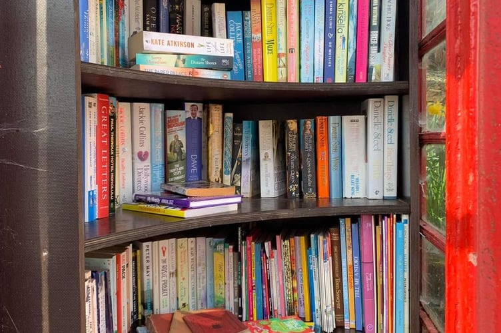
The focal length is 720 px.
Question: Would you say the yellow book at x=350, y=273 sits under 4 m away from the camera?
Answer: yes

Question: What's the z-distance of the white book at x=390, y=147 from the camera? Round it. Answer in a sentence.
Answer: It's roughly 1.6 m from the lens.

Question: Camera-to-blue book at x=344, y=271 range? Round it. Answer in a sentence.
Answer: It's roughly 1.6 m from the lens.

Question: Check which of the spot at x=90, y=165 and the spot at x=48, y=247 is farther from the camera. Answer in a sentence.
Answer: The more distant is the spot at x=90, y=165.

